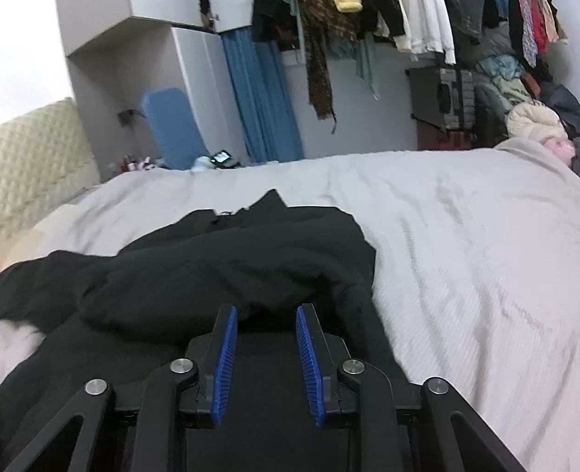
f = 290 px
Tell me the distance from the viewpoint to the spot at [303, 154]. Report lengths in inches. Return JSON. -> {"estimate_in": 89.1}
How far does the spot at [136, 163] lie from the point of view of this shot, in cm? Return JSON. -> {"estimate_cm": 141.6}
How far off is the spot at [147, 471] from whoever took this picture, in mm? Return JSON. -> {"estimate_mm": 37}
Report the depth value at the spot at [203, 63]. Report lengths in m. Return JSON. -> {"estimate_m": 1.430}
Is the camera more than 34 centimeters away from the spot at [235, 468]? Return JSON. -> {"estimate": false}
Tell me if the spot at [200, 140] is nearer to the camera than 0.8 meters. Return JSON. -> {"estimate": false}
